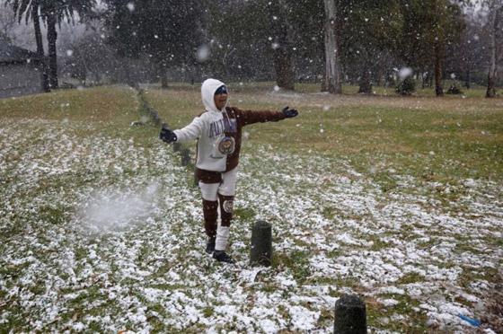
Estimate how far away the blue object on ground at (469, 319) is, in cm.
370.5
